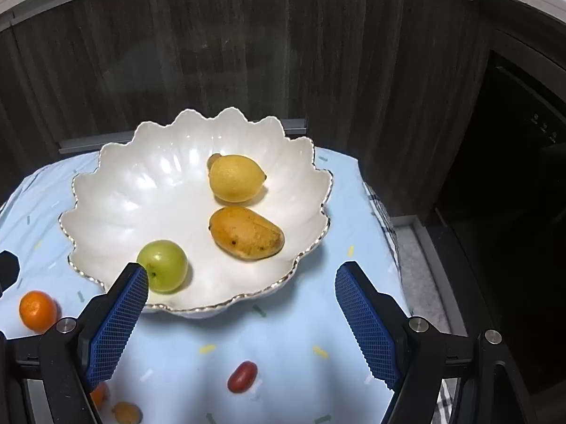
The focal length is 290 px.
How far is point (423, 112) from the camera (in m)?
0.55
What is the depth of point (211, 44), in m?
0.47
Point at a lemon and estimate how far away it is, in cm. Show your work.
Pixel: (235, 178)
Opposite edges: (209, 178), (266, 178)
Span in the image = 266 - 209 = 57 px
True span ≈ 6.4 cm
Distance = focal length · true span / span in the image = 290 · 6.4 / 57 = 32.6 cm
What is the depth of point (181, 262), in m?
0.25
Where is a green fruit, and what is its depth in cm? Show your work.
Pixel: (162, 258)
Opposite edges: (153, 241), (176, 289)
Span in the image = √((176 - 153)² + (289 - 241)²) = 53 px
True span ≈ 4.8 cm
Distance = focal length · true span / span in the image = 290 · 4.8 / 53 = 26.3 cm
